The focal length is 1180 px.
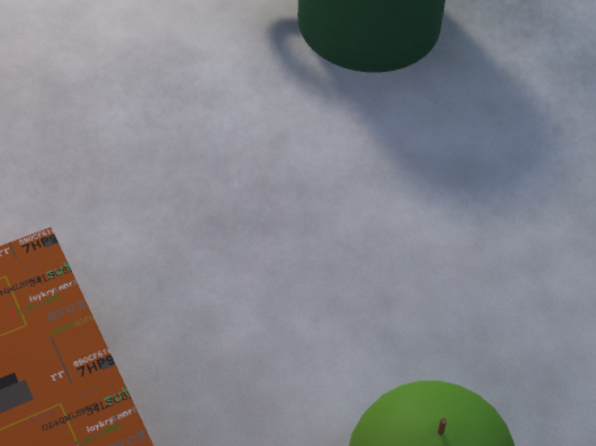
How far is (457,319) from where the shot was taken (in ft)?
1.837

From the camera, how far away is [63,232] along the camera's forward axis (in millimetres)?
586

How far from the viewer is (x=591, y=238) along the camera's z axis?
589 mm

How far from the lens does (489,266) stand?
57.8 cm

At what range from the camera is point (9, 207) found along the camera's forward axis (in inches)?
23.37

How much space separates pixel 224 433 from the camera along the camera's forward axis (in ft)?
1.722

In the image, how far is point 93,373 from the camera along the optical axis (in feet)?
1.650

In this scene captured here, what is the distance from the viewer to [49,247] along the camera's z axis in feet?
1.769
